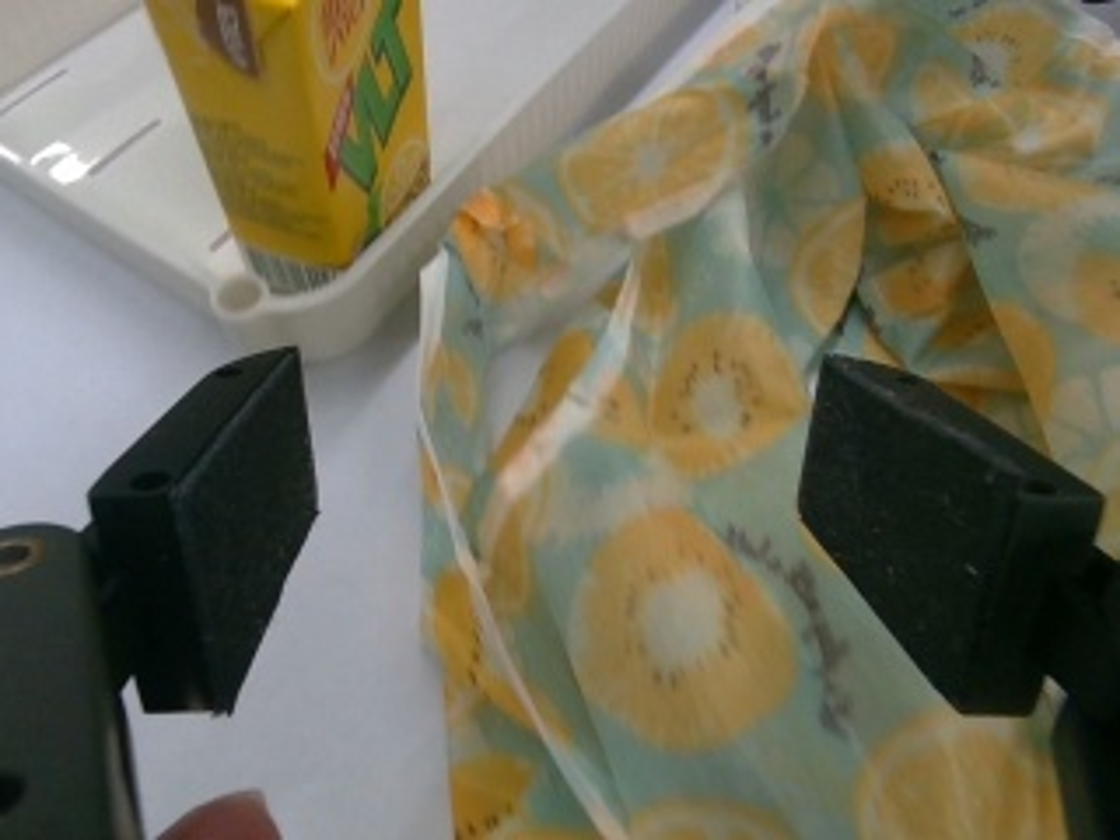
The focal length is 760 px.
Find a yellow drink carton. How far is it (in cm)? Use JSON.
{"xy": [299, 71], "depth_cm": 17.8}
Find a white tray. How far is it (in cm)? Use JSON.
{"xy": [26, 85], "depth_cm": 30.8}
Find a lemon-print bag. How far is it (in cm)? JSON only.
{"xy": [925, 190], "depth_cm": 22.1}
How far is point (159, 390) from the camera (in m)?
0.243
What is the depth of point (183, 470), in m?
0.076
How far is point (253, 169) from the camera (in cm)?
20.9
